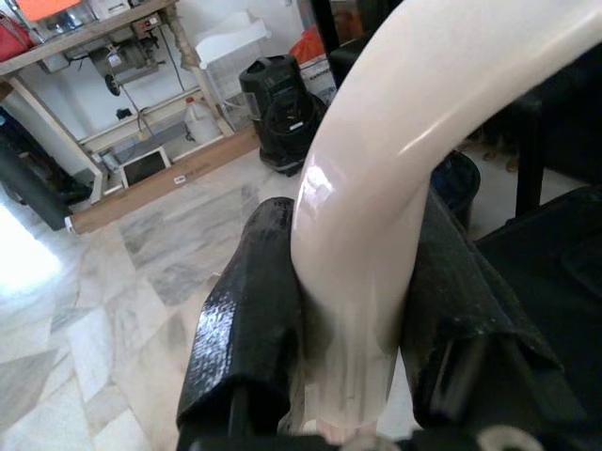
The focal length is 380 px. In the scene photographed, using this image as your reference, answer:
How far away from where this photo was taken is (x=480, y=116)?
78 mm

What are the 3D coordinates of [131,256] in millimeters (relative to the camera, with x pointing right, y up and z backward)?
(-647, -135, -1444)

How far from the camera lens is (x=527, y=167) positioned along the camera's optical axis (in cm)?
82.3

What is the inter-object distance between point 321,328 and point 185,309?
1158 mm

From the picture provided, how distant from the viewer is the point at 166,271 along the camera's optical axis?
4.309ft

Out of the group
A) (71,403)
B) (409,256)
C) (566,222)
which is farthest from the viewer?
(71,403)

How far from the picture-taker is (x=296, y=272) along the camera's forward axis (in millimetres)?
68

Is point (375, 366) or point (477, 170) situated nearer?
point (375, 366)

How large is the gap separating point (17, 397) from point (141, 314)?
0.39 meters

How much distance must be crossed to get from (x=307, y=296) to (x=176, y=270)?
1.31m

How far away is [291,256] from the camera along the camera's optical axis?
69mm

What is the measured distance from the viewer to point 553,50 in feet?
0.23

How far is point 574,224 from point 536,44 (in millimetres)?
848

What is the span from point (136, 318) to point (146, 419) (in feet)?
1.14

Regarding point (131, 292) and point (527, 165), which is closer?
point (527, 165)

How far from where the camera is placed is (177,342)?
1.06m

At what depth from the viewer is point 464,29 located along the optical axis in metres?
0.07

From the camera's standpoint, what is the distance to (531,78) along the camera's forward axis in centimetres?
7.2

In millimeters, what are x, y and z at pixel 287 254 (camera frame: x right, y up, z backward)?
(-3, -6, -70)

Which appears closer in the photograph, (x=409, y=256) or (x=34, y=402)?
(x=409, y=256)

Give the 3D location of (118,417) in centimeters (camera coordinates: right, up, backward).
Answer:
(-45.2, -48.8, -93.9)

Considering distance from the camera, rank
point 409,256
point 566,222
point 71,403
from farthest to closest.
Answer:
point 71,403, point 566,222, point 409,256

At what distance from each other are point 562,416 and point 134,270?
1458mm
